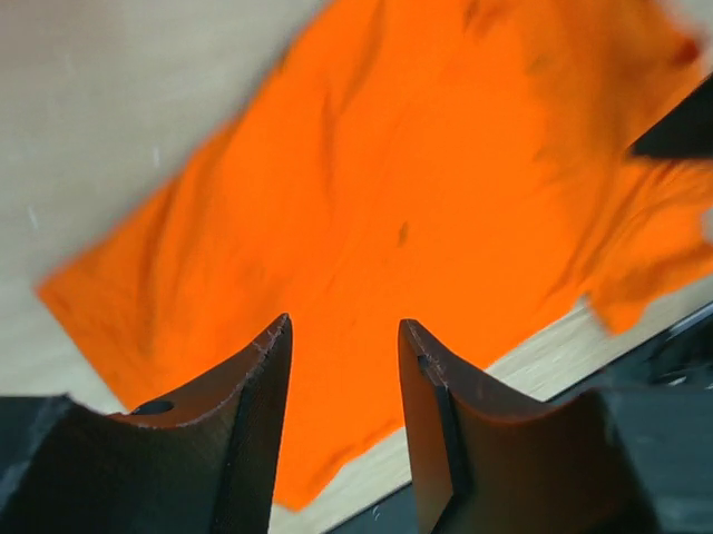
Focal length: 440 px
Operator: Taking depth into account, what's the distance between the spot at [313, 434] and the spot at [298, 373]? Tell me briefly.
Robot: distance from the spot at [313, 434] to the spot at [298, 373] is roughly 2.0 inches
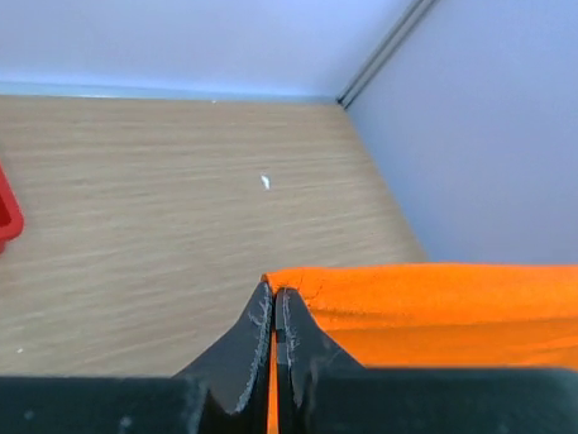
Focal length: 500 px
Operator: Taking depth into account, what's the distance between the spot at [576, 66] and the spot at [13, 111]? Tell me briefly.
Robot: distance from the spot at [576, 66] to the spot at [13, 111] is roughly 33.9 inches
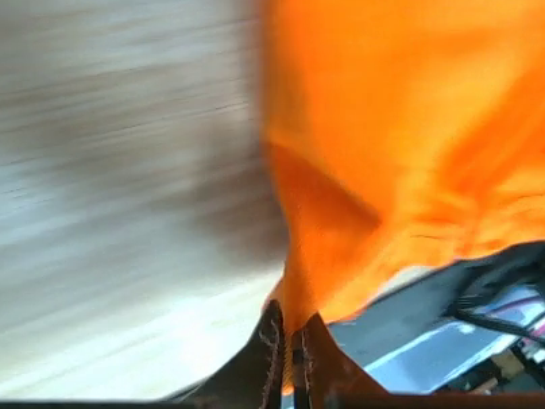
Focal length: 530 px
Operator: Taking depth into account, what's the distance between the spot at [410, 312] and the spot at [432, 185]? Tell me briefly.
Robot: distance from the spot at [410, 312] to the spot at [432, 185] is roughly 6.5 inches
